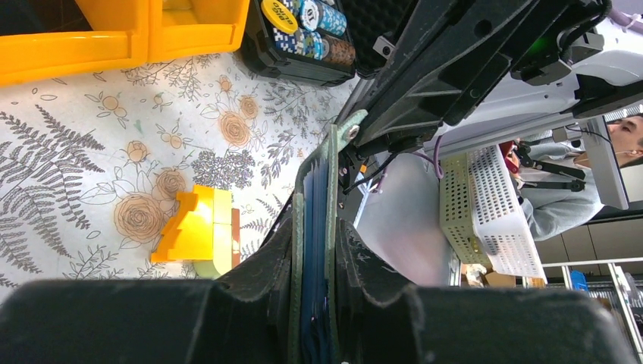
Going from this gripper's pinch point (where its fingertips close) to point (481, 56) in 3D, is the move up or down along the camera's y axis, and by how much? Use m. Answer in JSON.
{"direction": "up", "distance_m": 0.088}

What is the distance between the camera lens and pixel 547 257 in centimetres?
427.6

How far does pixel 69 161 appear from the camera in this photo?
0.779 feet

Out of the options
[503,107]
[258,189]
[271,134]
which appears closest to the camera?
[258,189]

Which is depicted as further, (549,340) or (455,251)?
(455,251)

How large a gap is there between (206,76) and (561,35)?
0.329 m

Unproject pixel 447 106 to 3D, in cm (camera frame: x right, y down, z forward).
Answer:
(7.7, -4.9, 20.0)

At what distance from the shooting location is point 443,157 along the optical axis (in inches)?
33.85

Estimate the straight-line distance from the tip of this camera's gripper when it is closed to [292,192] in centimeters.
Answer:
27.8

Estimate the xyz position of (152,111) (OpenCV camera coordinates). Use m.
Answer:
(-0.157, -0.068, 0.298)

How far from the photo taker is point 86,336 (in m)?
0.029

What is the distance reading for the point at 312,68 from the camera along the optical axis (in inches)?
17.62

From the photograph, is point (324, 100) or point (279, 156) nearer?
point (279, 156)

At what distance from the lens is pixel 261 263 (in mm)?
90

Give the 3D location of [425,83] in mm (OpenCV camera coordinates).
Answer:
(52, -52, 166)

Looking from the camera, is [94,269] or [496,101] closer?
[94,269]

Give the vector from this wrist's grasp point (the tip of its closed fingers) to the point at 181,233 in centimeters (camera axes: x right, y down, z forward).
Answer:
(-11.1, 2.0, 11.2)

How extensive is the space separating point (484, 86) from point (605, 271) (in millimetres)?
4712

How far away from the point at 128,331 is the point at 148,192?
0.282 m

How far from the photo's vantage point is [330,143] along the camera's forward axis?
12.3 centimetres

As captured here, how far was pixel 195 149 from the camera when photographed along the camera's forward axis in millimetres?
324

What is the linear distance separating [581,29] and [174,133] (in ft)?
1.160

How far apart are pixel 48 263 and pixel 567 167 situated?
1553 millimetres

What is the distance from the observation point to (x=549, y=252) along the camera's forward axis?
168.78 inches

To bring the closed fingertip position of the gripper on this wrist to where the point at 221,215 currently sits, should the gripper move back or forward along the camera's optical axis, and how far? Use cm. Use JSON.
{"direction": "forward", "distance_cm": 14.4}

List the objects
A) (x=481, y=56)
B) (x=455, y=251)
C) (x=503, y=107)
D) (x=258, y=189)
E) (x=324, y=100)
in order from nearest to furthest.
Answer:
(x=481, y=56), (x=258, y=189), (x=503, y=107), (x=324, y=100), (x=455, y=251)

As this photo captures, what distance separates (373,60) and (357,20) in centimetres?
7.4
